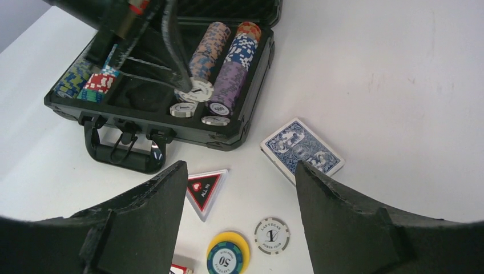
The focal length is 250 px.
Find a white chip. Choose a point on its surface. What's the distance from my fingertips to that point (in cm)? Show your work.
Where the fingertips would meet: pixel (241, 164), depth: about 14.9 cm
White chip: pixel (210, 120), depth: about 32.0 cm
Forward = object depth - fingertip depth = 32.0 - 14.9 = 17.1 cm
Right of the fingertips: about -4.1 cm
Down from the fingertips: about -3.9 cm
Total distance = sqrt(forward^2 + right^2 + down^2) = sqrt(17.1^2 + (-4.1)^2 + (-3.9)^2) = 18.0 cm
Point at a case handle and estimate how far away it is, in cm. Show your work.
Pixel: (140, 162)
Edges: (116, 166), (127, 132)
Apparent size = sqrt((127 - 116)^2 + (166 - 132)^2) = 36 px
True size: about 4.9 cm
Distance from the camera = focal length * true size / apparent size = 250 * 4.9 / 36 = 34.0 cm
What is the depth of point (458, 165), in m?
0.290
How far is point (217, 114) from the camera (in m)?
0.342
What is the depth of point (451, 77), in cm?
35.2
